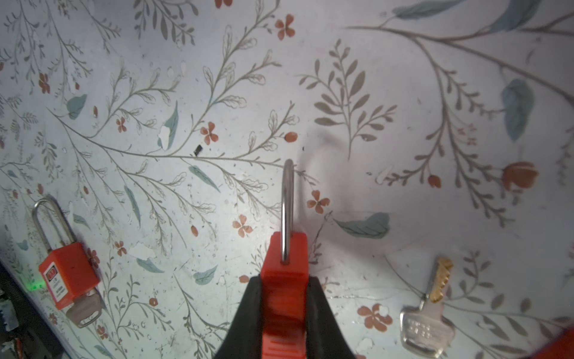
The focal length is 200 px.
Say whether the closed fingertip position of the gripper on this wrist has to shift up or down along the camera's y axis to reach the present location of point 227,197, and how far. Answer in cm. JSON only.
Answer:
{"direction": "up", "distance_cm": 3.5}

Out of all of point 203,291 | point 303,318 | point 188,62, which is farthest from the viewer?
point 203,291

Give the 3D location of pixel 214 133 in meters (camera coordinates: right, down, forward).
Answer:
(-0.047, -0.025, 0.135)

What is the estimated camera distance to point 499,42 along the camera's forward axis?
0.083 m

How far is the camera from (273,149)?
12.2 centimetres

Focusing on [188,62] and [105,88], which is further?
[105,88]

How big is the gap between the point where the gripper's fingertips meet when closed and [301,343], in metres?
0.021

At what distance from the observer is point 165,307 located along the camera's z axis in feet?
0.564

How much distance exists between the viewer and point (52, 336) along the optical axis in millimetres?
244

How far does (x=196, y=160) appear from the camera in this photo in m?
0.142

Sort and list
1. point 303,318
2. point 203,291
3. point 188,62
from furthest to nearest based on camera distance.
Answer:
point 203,291
point 188,62
point 303,318

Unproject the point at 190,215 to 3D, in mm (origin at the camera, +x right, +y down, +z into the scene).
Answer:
(-71, 30, 150)

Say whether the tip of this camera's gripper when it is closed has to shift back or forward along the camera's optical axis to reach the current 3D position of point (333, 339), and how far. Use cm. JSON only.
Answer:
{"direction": "back", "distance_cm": 3.4}

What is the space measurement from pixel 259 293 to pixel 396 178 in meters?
0.082

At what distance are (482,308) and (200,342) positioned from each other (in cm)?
18.9

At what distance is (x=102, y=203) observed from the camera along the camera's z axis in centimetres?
18.4

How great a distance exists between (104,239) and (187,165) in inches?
4.99

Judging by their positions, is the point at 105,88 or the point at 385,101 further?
the point at 105,88

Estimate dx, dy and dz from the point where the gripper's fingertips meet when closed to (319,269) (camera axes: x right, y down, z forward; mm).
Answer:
(22, 4, 27)

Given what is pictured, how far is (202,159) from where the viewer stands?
141mm

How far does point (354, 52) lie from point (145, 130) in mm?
154

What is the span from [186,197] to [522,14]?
0.197 m

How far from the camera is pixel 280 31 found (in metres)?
0.112

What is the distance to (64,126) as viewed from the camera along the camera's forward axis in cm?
18.9

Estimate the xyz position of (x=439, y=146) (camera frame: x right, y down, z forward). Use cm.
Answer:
(7.2, -1.2, 9.5)

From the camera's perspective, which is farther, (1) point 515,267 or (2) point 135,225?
(2) point 135,225

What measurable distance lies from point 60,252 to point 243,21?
250 millimetres
